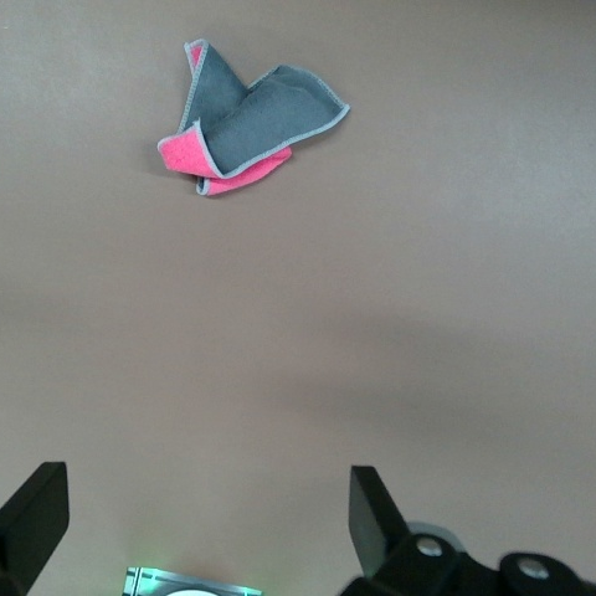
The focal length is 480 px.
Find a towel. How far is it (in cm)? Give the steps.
Position in the image: (235, 135)
Endpoints: (235, 187), (268, 73)
Size in the image = √((268 - 235)² + (187 - 73)²) = 119 px
Physical size ≈ 12.4 cm
Depth = focal length · physical size / size in the image = 480 · 12.4 / 119 = 50.0 cm
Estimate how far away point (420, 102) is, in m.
0.511
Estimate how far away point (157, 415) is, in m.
0.602
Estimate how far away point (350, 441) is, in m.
0.607
